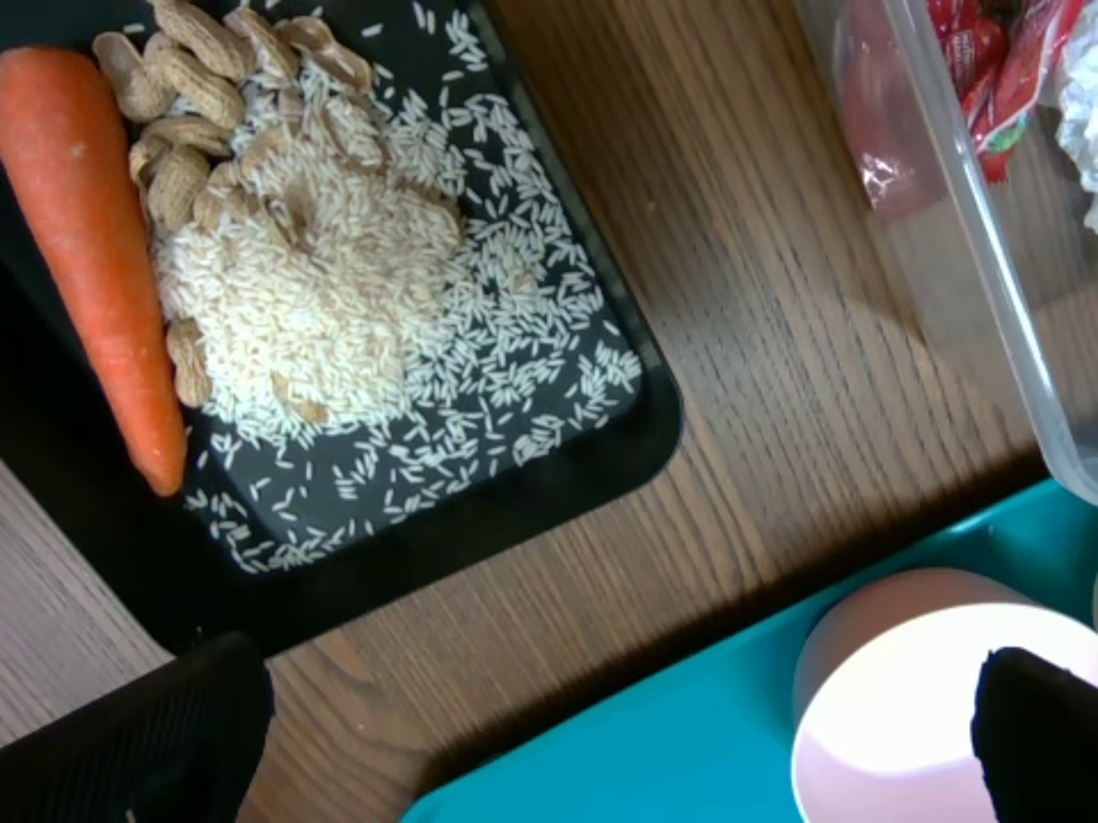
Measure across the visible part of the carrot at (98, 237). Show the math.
True span ≈ 12.7 cm
Edges: (27, 48), (184, 467)
Apparent span = √((184 - 27)² + (467 - 48)²) = 447 px
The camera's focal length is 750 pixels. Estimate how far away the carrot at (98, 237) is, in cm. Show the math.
Depth = focal length · true span / apparent span = 750 · 12.7 / 447 = 21.3 cm
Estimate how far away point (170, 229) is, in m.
0.23
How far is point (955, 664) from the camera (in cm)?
29.3
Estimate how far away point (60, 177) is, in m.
0.20
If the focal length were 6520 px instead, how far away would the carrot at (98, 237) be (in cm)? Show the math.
Depth = focal length · true span / apparent span = 6520 · 12.7 / 447 = 185.2 cm
